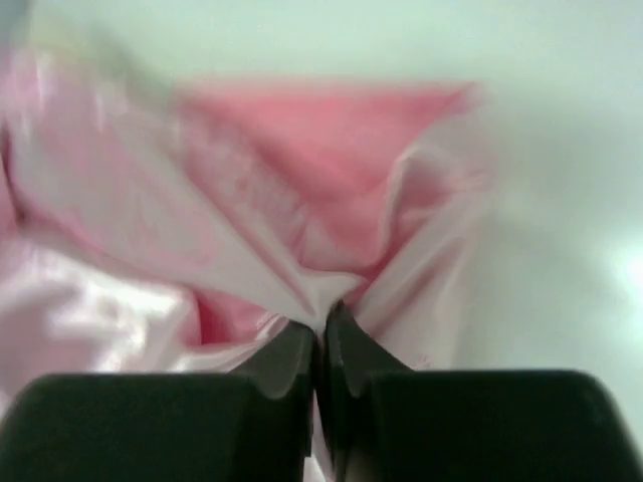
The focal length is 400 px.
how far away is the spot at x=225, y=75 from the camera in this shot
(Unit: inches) 12 in.
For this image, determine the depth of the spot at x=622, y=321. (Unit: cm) 18 cm.
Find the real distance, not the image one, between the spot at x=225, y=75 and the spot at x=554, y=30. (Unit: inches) 9 in.
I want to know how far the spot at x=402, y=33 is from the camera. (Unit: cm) 23 cm.
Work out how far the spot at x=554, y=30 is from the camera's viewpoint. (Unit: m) 0.19 m.
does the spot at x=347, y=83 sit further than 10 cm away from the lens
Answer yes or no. Yes.
